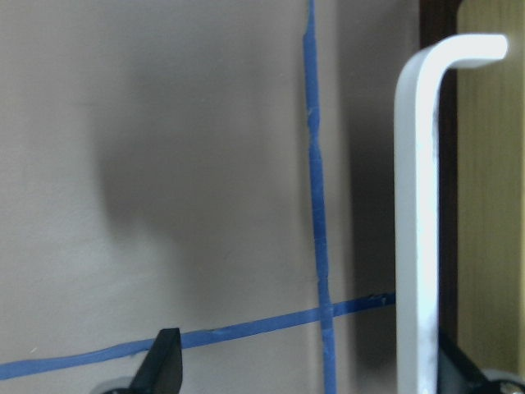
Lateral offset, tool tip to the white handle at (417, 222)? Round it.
5cm to the right.
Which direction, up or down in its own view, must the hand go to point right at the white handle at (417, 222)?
Up.
